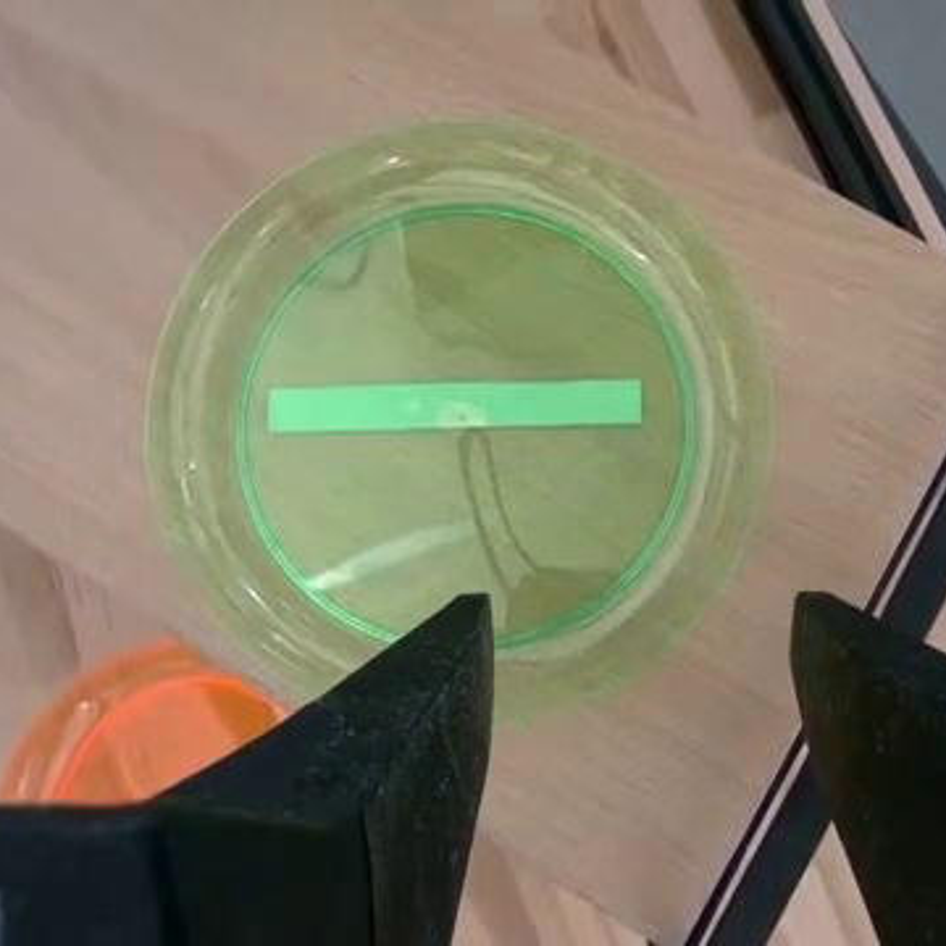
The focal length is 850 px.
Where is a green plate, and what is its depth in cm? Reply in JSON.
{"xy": [458, 416], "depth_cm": 23.5}
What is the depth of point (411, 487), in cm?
23.1
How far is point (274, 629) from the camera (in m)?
0.22
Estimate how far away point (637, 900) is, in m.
0.21
